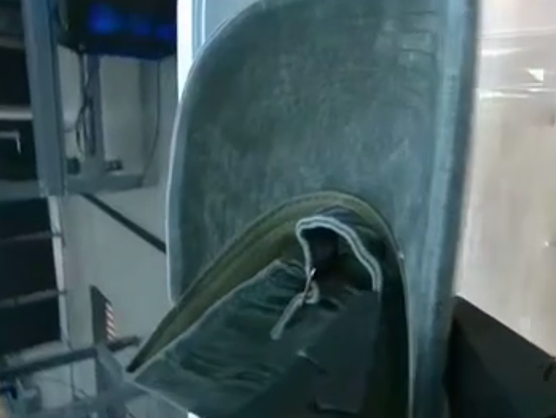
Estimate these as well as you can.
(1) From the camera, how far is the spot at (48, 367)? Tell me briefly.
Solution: Roughly 3.44 m from the viewpoint.
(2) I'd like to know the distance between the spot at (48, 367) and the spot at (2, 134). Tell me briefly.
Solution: About 1.59 m, straight-line.
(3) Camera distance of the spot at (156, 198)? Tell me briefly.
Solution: It's roughly 2.94 m from the lens.
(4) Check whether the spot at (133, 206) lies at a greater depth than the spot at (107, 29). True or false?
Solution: True.
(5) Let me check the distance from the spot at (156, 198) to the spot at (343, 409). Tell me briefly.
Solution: Estimated: 2.95 m.
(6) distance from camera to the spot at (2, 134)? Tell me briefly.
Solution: I'd estimate 2.56 m.
